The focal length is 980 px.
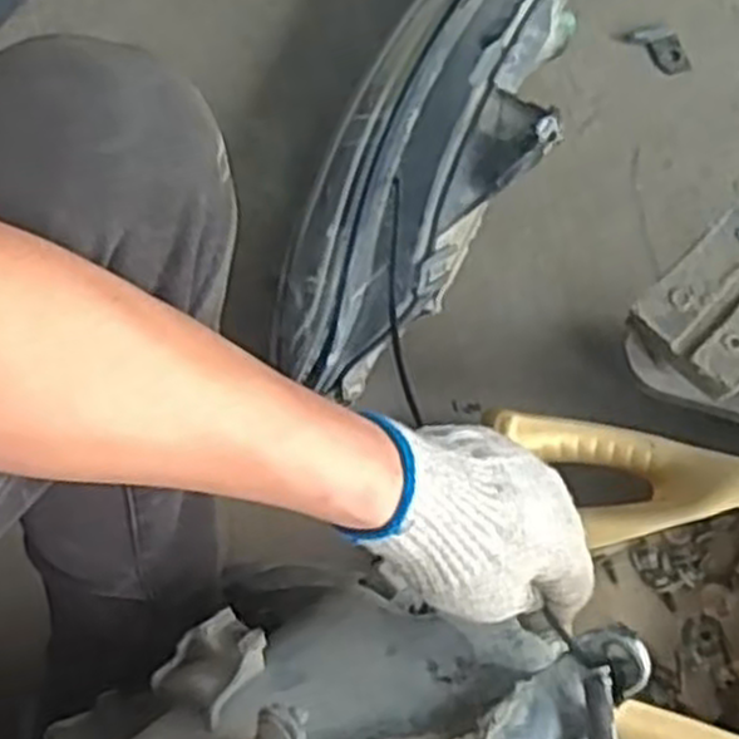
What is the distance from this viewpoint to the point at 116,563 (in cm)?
48.5

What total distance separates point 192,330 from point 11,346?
0.074m

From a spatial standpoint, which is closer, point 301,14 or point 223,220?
point 223,220

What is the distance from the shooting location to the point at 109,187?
35.2 centimetres

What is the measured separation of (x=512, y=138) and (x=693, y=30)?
32.2 cm

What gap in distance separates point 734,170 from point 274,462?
25.76 inches

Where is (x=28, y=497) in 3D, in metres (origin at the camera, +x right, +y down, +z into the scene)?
(-0.144, 0.054, 0.410)

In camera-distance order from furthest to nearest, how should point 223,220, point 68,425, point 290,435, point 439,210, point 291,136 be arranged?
point 291,136, point 439,210, point 223,220, point 290,435, point 68,425

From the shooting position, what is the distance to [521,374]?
799mm

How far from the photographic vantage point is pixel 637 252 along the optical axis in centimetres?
83.8

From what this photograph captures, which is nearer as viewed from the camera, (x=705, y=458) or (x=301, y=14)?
(x=705, y=458)

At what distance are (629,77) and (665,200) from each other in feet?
0.411

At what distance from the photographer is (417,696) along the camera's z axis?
49.1cm

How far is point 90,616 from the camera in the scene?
20.39 inches

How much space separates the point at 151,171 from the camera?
0.360 meters

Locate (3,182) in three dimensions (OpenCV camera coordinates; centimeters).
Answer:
(-13.1, -6.7, 34.5)

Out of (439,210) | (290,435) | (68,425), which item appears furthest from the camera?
(439,210)

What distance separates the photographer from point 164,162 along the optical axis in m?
0.365

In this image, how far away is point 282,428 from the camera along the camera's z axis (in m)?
0.365

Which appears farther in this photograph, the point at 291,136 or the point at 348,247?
the point at 291,136

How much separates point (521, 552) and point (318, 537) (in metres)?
0.330

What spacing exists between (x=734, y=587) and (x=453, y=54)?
457 millimetres

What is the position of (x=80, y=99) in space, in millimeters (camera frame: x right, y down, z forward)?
(-105, -98, 351)
